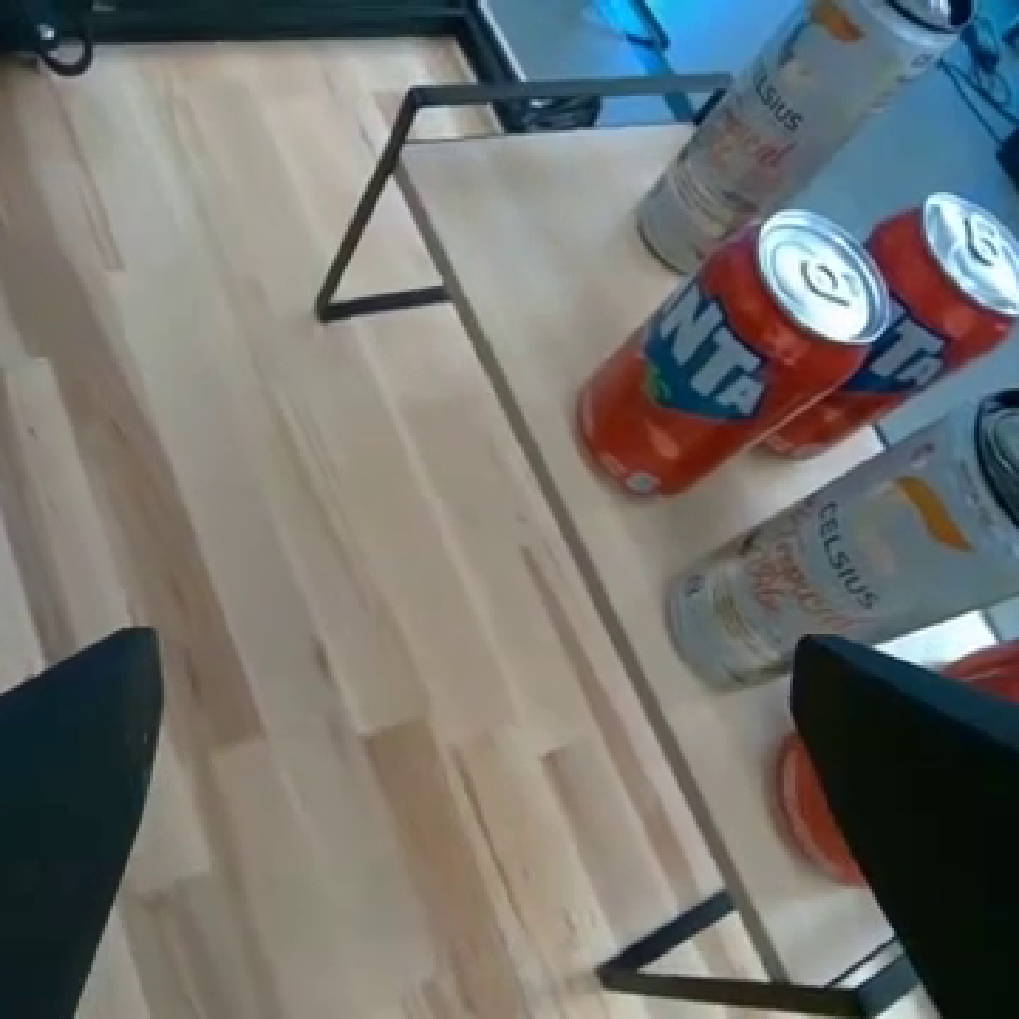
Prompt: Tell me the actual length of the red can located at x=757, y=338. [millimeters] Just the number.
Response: 127

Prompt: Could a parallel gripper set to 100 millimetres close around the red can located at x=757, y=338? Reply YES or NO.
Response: YES.

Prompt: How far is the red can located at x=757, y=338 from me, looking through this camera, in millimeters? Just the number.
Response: 308

